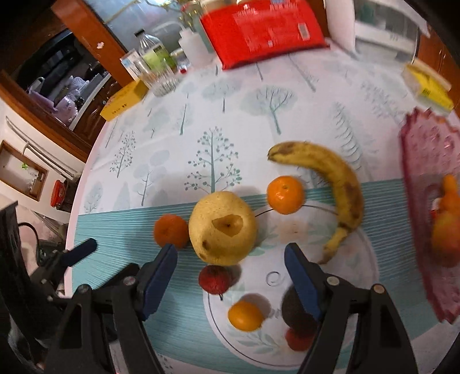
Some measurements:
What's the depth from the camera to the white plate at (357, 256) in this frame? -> 0.147 metres.
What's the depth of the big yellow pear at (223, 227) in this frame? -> 0.158 metres.
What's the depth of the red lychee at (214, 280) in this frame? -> 0.160 metres.
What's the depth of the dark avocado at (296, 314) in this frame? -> 0.111 metres.
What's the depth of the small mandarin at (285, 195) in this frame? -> 0.167 metres.
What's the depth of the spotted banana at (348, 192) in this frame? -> 0.150 metres.
